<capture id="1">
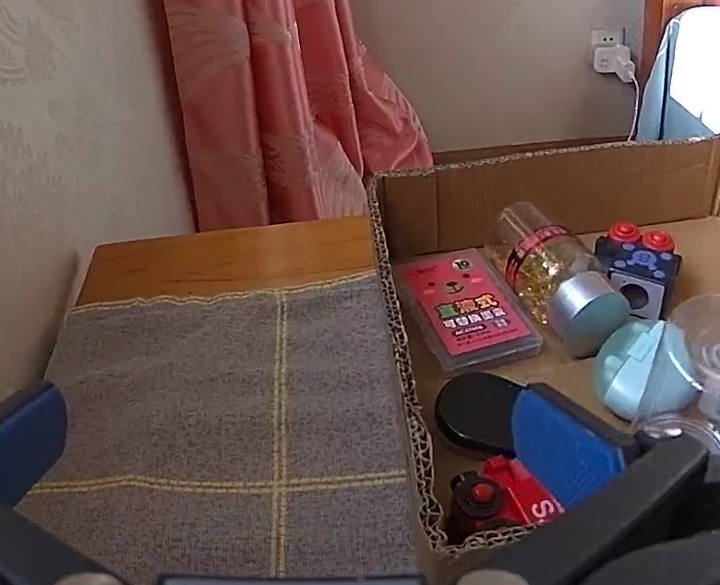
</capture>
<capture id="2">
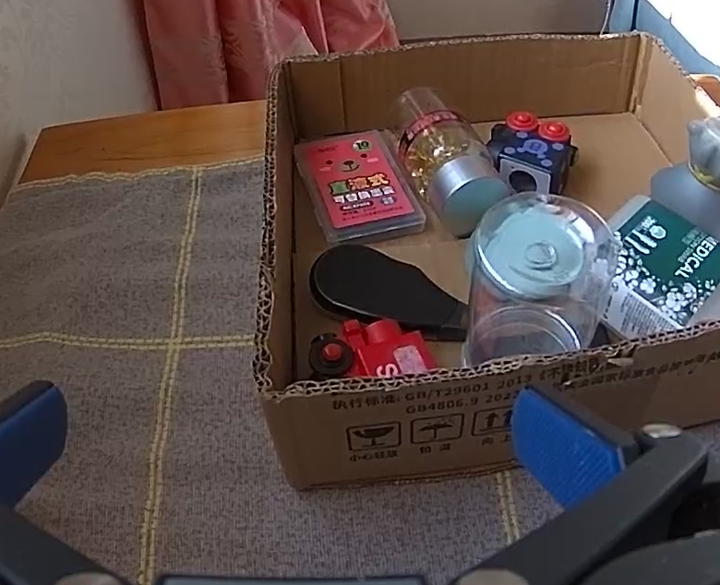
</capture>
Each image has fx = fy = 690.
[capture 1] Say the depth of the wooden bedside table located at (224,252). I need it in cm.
47 cm

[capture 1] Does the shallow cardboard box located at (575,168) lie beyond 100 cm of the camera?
no

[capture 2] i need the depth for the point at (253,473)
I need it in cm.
30 cm

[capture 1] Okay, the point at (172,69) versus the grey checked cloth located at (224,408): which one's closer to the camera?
the grey checked cloth located at (224,408)

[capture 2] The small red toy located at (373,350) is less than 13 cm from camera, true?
no

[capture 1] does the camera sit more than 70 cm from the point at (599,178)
no

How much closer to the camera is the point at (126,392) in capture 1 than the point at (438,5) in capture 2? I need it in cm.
110 cm

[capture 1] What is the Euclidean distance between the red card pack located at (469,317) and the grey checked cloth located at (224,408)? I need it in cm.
14 cm

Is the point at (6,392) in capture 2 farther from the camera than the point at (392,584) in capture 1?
yes

